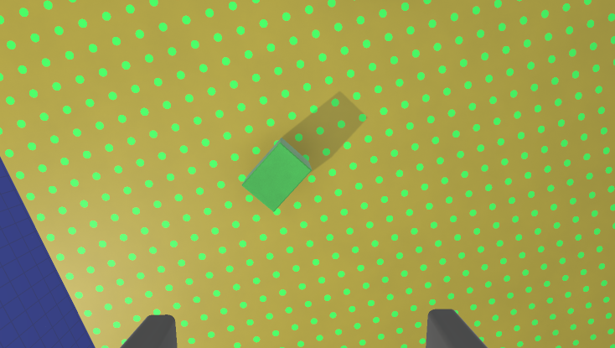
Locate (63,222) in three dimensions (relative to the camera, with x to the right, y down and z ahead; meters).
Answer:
(-0.238, 0.047, 0.315)

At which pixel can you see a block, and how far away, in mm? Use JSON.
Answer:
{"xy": [277, 174], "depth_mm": 270}

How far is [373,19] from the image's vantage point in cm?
29.2

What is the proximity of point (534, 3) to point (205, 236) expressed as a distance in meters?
0.393

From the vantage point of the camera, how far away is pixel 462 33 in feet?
0.979

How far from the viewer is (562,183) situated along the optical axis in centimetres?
33.5

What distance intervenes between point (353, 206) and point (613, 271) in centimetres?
31.2

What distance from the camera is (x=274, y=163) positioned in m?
0.268

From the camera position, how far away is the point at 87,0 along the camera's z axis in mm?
276

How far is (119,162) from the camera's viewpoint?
0.306 m

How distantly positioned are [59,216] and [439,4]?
0.417 meters

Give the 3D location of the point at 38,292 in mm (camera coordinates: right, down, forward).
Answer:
(-491, 216, 595)

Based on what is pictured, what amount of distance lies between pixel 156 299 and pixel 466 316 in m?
0.339

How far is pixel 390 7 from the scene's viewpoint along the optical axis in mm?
290

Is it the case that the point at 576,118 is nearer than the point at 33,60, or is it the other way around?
the point at 33,60

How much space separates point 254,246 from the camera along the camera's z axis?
331 millimetres
